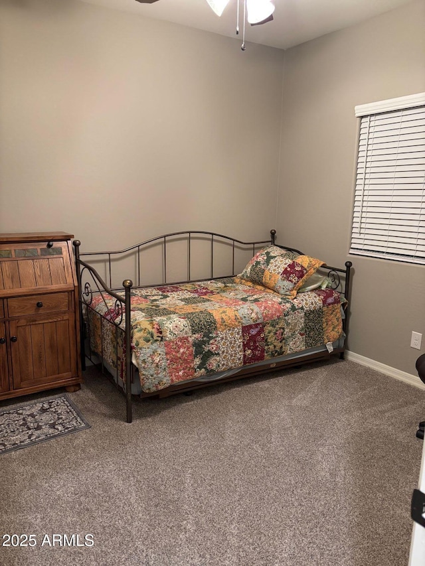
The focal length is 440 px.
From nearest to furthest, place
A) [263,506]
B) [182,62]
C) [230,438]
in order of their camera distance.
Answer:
[263,506]
[230,438]
[182,62]

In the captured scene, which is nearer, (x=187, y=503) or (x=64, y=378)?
(x=187, y=503)

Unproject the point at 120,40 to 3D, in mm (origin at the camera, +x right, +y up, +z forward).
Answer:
(-644, 1701, 3086)

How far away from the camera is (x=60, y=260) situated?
2695mm

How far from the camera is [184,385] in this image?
2715mm

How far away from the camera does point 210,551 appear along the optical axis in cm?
161

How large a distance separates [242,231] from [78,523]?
2.73 m

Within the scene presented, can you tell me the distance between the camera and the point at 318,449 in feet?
7.39

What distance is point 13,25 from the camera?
2.71 meters

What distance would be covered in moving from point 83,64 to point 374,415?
9.63ft

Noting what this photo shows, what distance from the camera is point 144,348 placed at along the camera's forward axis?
2.44 meters

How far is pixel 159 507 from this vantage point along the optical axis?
1.82 metres

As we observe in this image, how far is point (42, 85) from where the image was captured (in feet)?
9.40

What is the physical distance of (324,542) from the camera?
5.43 feet

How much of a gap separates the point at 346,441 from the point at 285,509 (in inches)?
25.7

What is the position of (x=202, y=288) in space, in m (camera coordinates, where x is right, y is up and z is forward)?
(-0.08, -0.05, 3.45)

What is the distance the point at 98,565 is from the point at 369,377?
2.26 m

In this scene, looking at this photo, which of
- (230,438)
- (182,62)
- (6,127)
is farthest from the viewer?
(182,62)

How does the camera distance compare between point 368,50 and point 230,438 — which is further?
point 368,50

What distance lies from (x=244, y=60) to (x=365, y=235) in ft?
5.77

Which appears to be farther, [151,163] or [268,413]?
[151,163]

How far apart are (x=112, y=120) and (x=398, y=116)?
6.55ft

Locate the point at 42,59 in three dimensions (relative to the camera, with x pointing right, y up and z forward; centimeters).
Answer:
(-109, 144, 284)
